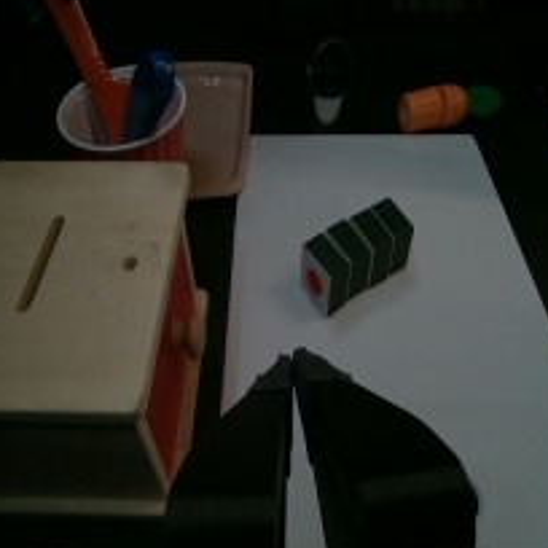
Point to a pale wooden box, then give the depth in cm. (63,294), 18.0 centimeters
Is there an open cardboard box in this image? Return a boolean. false
